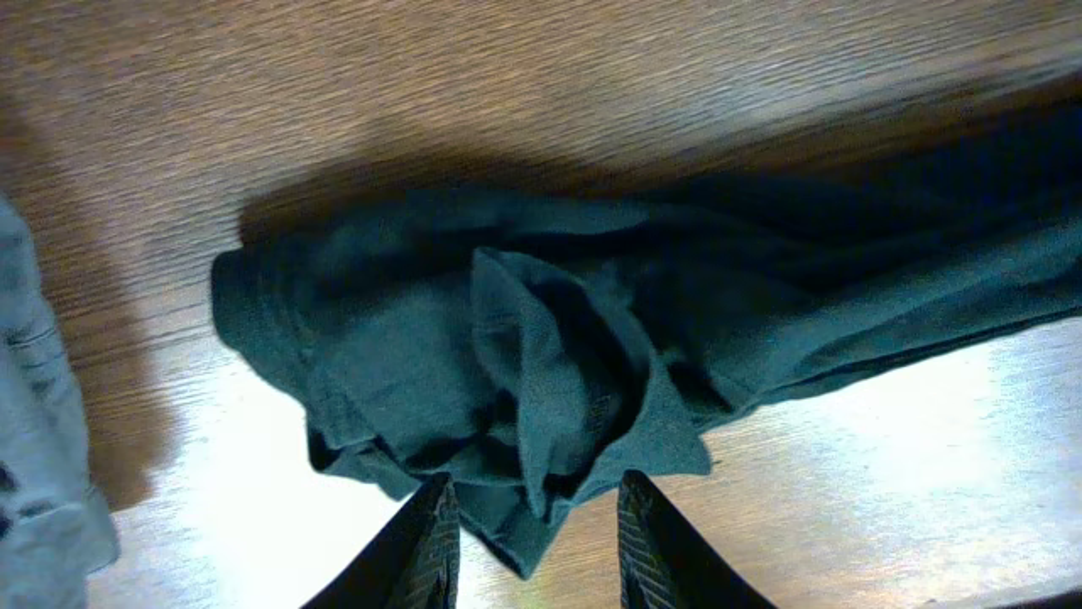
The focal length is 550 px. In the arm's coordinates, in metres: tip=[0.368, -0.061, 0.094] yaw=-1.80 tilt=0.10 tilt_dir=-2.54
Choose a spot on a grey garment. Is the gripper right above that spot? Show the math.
Grey garment: pixel (58, 535)
Where the gripper would land: (525, 330)
Gap right in the picture ~ -0.157 m
Gap up in the picture ~ -0.083 m
Picture right, in the arm's axes = (cos(yaw), sin(yaw)) = (cos(-1.80), sin(-1.80)) = (-0.227, -0.974)
Picture up, in the arm's axes = (-sin(yaw), cos(yaw)) = (0.974, -0.227)
Move = gap right * picture right + gap up * picture up = -0.157 * (-0.227, -0.974) + (-0.083) * (0.974, -0.227) = (-0.045, 0.172) m
Goal = tip + move = (0.368, -0.061) + (-0.045, 0.172) = (0.323, 0.111) m
Length of the move = sqrt((-0.045)**2 + 0.172**2) = 0.178 m
Lined up (within 0.02 m)? 0.178 >= 0.02, so no
